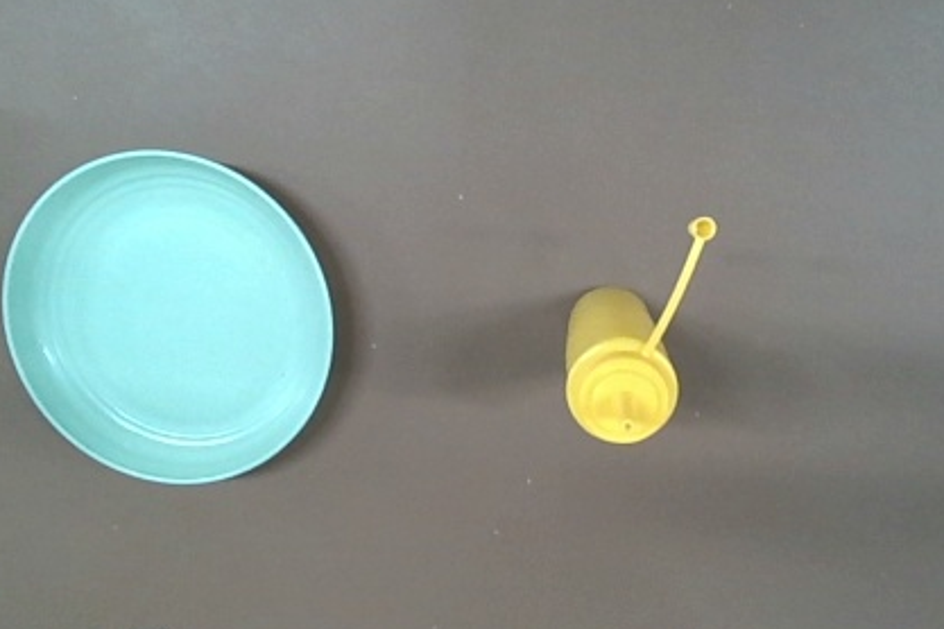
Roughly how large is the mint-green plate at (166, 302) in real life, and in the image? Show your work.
Physical size ≈ 19.9 cm
Edges: (45, 194), (291, 440)
Size in pixels = sqrt((291 - 45)^2 + (440 - 194)^2) = 348 px
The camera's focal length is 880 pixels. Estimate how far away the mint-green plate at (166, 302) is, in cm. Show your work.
Distance = focal length * physical size / size in pixels = 880 * 19.9 / 348 = 50.3 cm
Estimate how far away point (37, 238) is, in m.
0.51
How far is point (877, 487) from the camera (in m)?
0.52
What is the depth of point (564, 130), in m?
0.49
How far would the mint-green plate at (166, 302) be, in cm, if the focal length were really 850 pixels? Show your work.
Distance = focal length * physical size / size in pixels = 850 * 19.9 / 348 = 48.6 cm
